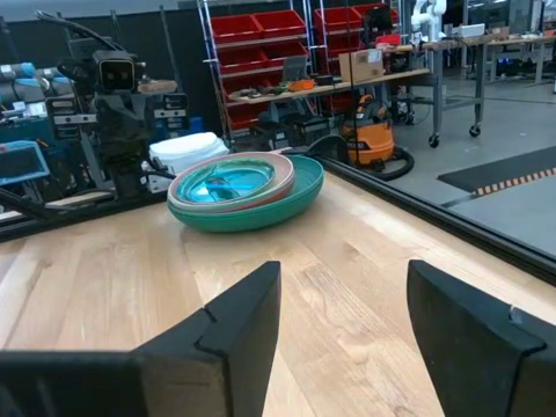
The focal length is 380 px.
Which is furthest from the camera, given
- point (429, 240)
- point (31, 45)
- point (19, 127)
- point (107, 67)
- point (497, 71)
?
point (497, 71)

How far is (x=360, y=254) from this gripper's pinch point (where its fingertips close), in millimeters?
340

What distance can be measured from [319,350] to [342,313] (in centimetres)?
5.0

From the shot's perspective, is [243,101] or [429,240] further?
[243,101]

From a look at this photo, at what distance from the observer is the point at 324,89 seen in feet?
10.36

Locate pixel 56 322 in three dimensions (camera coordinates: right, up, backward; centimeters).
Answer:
(-23.4, -12.1, -41.1)

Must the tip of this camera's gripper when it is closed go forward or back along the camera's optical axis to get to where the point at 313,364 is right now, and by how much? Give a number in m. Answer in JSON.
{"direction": "forward", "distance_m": 0.190}

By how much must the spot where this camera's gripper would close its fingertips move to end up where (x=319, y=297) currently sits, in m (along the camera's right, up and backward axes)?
(0.023, -0.070, -0.268)

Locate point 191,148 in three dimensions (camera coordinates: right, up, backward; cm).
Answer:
(-54.6, 38.1, -244.9)

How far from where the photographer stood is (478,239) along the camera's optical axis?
0.41m

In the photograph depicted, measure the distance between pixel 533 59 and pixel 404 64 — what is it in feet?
12.05

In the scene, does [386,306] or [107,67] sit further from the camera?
[107,67]

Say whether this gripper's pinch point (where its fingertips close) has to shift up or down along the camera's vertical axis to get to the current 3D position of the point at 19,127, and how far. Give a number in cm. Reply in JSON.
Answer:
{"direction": "up", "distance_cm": 51.0}

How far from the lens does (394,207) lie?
53.9 centimetres

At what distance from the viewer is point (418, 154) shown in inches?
137.50

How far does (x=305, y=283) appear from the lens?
40.3cm

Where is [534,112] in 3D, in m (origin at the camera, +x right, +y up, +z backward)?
(3.076, 1.147, -4.243)

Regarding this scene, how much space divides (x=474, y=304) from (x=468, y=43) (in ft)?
13.03

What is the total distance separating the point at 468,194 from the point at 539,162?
84.3 centimetres

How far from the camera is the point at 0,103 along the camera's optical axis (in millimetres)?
2443

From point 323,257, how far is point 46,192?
8.774ft

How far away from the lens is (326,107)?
3722mm

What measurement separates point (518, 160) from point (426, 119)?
1722 mm

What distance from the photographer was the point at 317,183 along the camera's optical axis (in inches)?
21.48

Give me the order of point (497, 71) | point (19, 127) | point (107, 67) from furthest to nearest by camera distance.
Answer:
point (497, 71), point (19, 127), point (107, 67)

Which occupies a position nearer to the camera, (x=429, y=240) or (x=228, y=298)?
(x=228, y=298)

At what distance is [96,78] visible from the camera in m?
0.56
